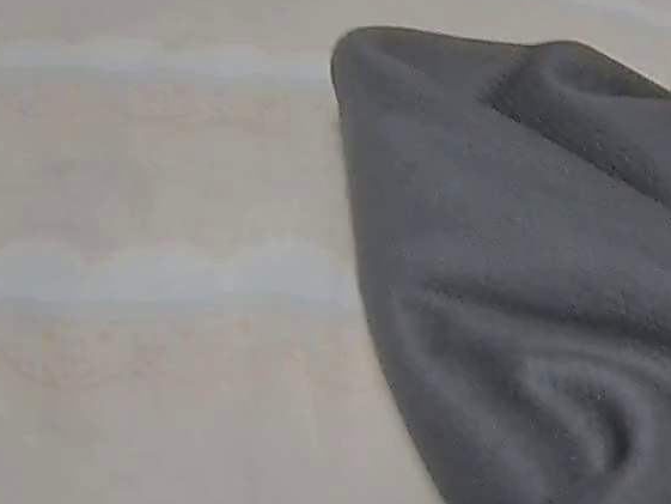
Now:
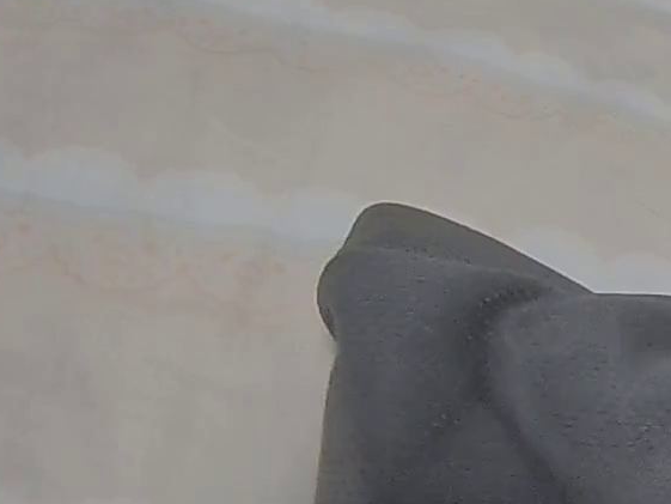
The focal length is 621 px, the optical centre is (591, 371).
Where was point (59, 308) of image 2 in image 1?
[110, 131]
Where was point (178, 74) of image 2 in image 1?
out of view
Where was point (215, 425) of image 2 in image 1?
[242, 192]
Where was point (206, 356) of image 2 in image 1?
[232, 151]
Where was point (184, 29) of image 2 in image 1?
out of view
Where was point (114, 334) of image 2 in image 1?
[156, 143]
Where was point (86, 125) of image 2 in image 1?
[120, 24]
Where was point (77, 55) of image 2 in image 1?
out of view
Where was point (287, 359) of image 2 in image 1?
[298, 150]
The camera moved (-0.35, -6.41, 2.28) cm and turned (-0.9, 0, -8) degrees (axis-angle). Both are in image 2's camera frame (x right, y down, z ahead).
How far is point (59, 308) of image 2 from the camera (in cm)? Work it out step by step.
In image 1: (110, 131)
Lens distortion: too large to triangulate
Depth ≈ 9.9 cm
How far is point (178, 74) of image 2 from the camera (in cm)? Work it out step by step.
In image 1: out of view, so can't triangulate
Depth ≈ 13.2 cm
